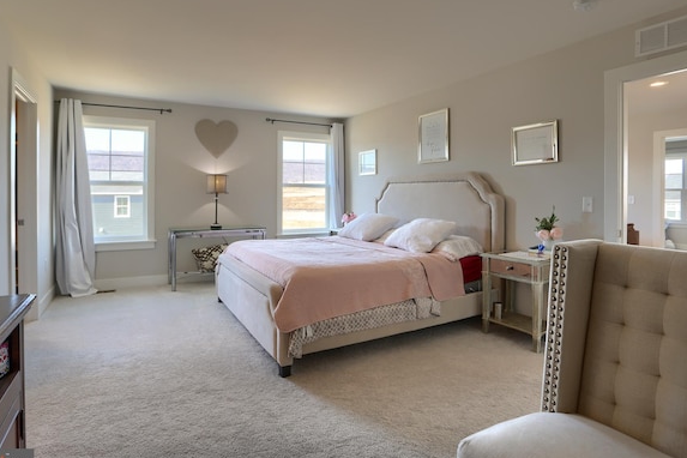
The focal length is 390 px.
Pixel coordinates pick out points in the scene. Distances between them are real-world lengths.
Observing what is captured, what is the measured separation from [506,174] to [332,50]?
1995mm

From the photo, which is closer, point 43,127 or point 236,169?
point 43,127

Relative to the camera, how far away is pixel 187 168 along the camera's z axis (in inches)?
208

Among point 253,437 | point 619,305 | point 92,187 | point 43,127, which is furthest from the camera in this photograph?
point 92,187

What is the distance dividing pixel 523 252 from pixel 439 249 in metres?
0.74

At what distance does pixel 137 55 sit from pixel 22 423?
3072 millimetres

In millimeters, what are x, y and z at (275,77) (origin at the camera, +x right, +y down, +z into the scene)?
(-712, -1581, 4010)

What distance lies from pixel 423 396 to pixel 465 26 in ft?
8.38

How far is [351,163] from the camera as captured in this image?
615 cm

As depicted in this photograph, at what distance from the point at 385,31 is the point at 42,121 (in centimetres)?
353

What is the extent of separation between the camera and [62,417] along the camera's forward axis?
203 cm

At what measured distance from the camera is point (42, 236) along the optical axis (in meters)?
3.92

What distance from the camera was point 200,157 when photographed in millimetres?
5343

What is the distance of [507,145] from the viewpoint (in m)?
3.75

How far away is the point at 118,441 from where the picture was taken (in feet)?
6.06

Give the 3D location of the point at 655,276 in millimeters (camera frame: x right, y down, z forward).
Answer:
(989, 149, 1267)

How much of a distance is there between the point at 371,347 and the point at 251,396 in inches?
43.5

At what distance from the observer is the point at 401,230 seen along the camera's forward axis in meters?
4.02

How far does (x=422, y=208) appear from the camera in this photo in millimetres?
4573

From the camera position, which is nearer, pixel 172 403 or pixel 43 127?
pixel 172 403

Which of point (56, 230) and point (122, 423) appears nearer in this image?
point (122, 423)

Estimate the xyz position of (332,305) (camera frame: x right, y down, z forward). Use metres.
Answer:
(-0.07, 0.52, 2.68)

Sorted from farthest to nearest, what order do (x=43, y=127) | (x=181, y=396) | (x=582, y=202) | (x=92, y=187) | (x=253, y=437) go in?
1. (x=92, y=187)
2. (x=43, y=127)
3. (x=582, y=202)
4. (x=181, y=396)
5. (x=253, y=437)
